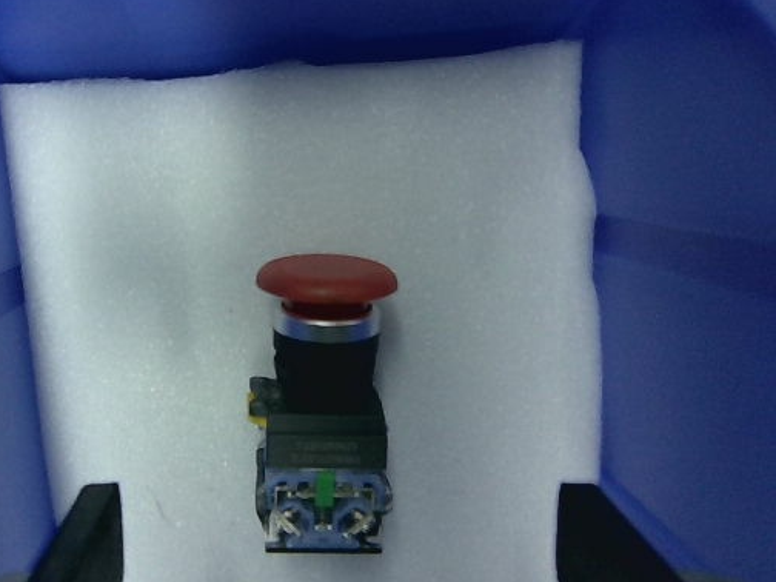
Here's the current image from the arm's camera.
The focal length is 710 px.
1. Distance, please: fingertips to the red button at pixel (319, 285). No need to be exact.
5cm
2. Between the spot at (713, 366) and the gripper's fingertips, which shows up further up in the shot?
the spot at (713, 366)
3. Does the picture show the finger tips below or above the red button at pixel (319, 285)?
below
